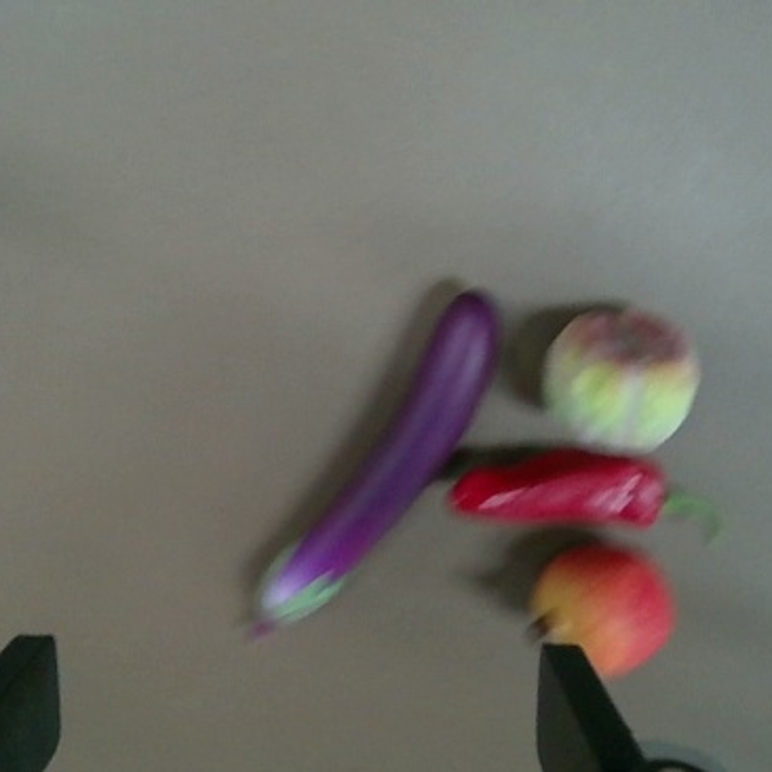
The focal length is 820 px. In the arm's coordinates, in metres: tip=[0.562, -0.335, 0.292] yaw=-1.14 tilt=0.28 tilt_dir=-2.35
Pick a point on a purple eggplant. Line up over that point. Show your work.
Purple eggplant: at (454, 376)
Going straight down, the gripper lands at: (273, 308)
Offset right in the image: about 0.090 m
Offset up in the image: about -0.029 m
Image right, in the arm's axes = (cos(yaw), sin(yaw)) = (cos(-1.14), sin(-1.14)) = (0.418, -0.909)
Image up, in the arm's axes = (-sin(yaw), cos(yaw)) = (0.909, 0.418)
Move = offset right * image right + offset up * image up = 0.090 * (0.418, -0.909) + (-0.029) * (0.909, 0.418) = (0.011, -0.094) m
New position = tip + move = (0.562, -0.335) + (0.011, -0.094) = (0.573, -0.429) m
Distance to move = sqrt(0.011^2 + (-0.094)^2) = 0.095 m
Lined up already (within 0.02 m)? 0.095 >= 0.02, so no
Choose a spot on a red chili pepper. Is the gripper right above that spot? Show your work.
Red chili pepper: at (557, 486)
Going straight down, the gripper lands at: (273, 308)
Offset right in the image: about 0.152 m
Offset up in the image: about -0.098 m
Image right, in the arm's axes = (cos(yaw), sin(yaw)) = (cos(-1.14), sin(-1.14)) = (0.418, -0.909)
Image up, in the arm's axes = (-sin(yaw), cos(yaw)) = (0.909, 0.418)
Move = offset right * image right + offset up * image up = 0.152 * (0.418, -0.909) + (-0.098) * (0.909, 0.418) = (-0.026, -0.179) m
New position = tip + move = (0.562, -0.335) + (-0.026, -0.179) = (0.536, -0.514) m
Distance to move = sqrt((-0.026)^2 + (-0.179)^2) = 0.181 m
Lined up (within 0.02 m)? 0.181 >= 0.02, so no
